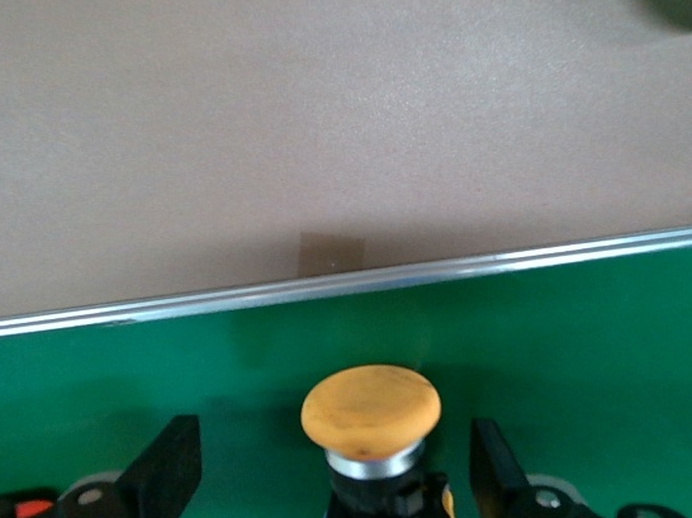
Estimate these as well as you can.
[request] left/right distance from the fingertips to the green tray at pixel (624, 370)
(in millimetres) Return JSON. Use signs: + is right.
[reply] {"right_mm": 88}
